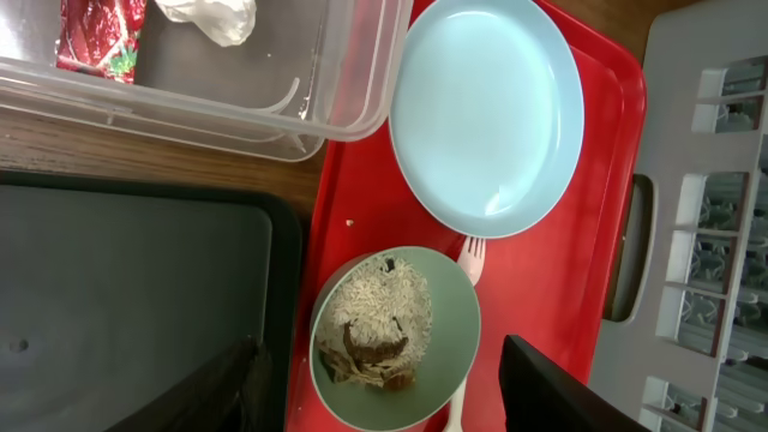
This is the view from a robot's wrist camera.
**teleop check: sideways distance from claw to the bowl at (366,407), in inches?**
Maybe 0.4 inches to the left.

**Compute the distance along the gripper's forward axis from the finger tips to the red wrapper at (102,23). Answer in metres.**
Close to 0.138 metres.

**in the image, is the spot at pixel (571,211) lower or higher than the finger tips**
In the image, the spot at pixel (571,211) appears higher than the finger tips.

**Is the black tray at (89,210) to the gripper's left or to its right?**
Left, no doubt.

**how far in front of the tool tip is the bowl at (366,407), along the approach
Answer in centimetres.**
10.0 centimetres in the pointing direction.

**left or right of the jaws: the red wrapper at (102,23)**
Left, no doubt.

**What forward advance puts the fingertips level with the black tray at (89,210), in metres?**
About 0.114 metres.

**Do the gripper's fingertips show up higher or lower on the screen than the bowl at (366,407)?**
In the image, the gripper's fingertips appear higher than the bowl at (366,407).

